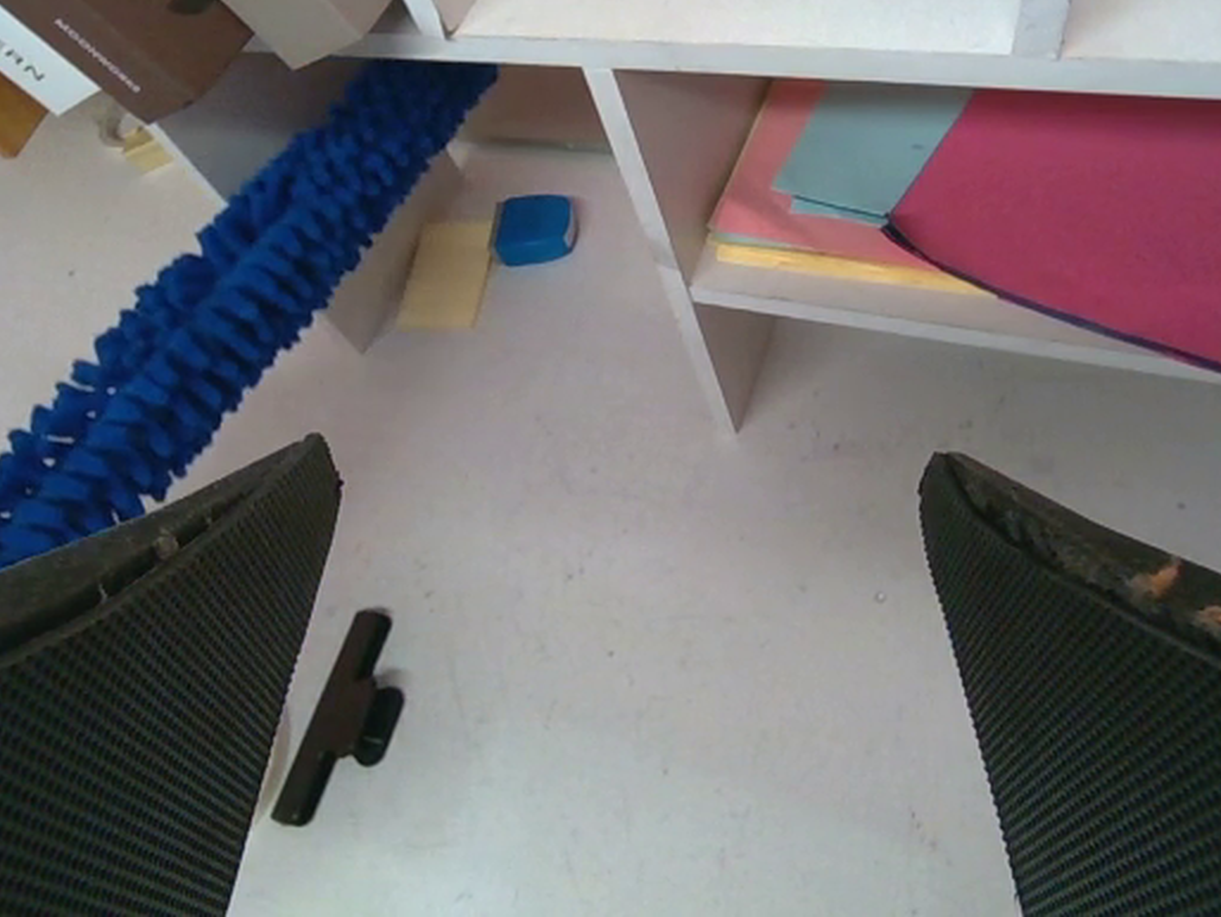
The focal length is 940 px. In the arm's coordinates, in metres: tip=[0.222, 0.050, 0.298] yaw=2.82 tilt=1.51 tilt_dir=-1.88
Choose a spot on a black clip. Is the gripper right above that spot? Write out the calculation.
Black clip: pixel (357, 713)
Going straight down, the gripper lands at: (812, 815)
Error right in the image ≈ -0.205 m
Error up in the image ≈ 0.048 m
Image right, in the arm's axes = (cos(yaw), sin(yaw)) = (cos(2.82), sin(2.82)) = (-0.949, 0.316)
Image up, in the arm's axes = (-sin(yaw), cos(yaw)) = (-0.316, -0.949)
Move = error right * image right + error up * image up = -0.205 * (-0.949, 0.316) + 0.048 * (-0.316, -0.949) = (0.179, -0.110) m
New position = tip + move = (0.222, 0.050) + (0.179, -0.110) = (0.401, -0.060) m
Distance to move = sqrt(0.179^2 + (-0.110)^2) = 0.210 m
Lined up (within 0.02 m)? 0.210 >= 0.02, so no
